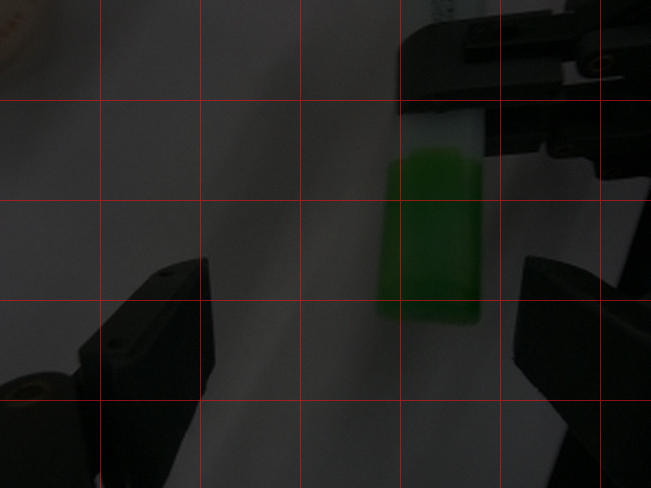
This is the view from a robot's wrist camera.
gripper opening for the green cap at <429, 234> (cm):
2.3
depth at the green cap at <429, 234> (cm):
11.4
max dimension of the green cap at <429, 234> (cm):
4.3
